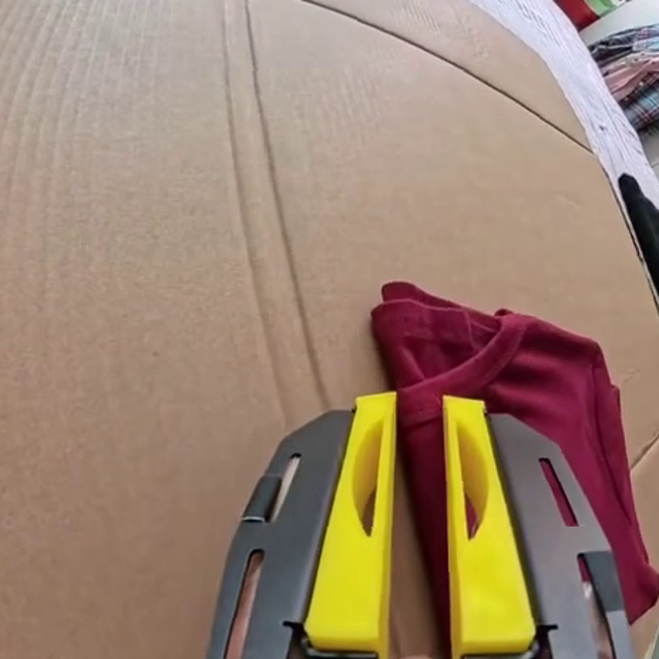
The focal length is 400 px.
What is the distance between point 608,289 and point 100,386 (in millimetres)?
681

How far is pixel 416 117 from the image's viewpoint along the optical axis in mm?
409

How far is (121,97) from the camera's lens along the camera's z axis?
0.25 meters

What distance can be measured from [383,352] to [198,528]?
6.31 inches

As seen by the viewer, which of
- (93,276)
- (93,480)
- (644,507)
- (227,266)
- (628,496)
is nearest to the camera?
(93,480)

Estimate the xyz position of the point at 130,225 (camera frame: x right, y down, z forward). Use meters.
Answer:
(-0.118, -0.063, 0.224)

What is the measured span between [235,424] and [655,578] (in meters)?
0.48

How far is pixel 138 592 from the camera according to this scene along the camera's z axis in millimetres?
161

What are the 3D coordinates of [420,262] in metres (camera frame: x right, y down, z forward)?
(0.074, -0.057, 0.331)

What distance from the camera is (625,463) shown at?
1.113 ft

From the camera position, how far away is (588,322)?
47.1 centimetres

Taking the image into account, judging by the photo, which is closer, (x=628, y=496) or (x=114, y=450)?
(x=114, y=450)

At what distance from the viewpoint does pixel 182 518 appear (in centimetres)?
18.6

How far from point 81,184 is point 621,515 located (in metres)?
0.55

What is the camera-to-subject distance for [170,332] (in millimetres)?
217

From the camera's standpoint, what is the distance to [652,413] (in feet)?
1.75

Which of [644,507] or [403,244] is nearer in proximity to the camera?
[403,244]

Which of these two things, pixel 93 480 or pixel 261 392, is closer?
pixel 93 480

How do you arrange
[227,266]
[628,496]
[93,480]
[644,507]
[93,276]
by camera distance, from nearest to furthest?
1. [93,480]
2. [93,276]
3. [227,266]
4. [628,496]
5. [644,507]

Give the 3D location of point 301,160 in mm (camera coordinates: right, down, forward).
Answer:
(-25, -131, 304)

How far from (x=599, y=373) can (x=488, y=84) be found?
0.50m

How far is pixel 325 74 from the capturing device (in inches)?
14.07

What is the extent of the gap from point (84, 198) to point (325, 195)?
16.7 centimetres
